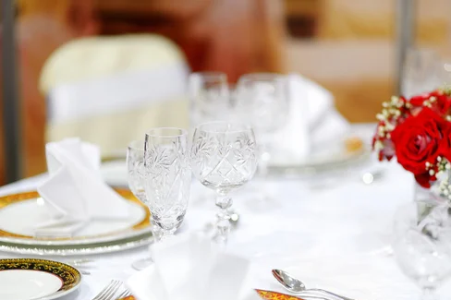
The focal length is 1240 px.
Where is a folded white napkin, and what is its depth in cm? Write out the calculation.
Position in the image: (76, 189)
Endpoints: (70, 138), (80, 227)
Apparent size = √((80 − 70)² + (227 − 138)²) = 90 px
Real size ≈ 12.8 cm
Depth = focal length × real size / apparent size = 1240 × 12.8 / 90 = 176.4 cm
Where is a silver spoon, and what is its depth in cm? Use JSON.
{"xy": [302, 289], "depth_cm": 154.7}
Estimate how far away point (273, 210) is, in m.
1.936
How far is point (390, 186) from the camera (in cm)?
210.4
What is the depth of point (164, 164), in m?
1.563
